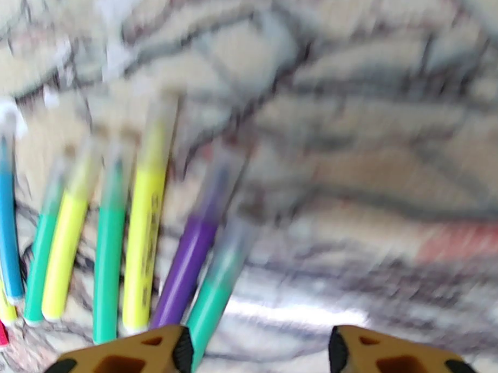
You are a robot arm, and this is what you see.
Determine whether the purple pen at <194, 255> is within 22 cm of the end-effector fingertips. Yes.
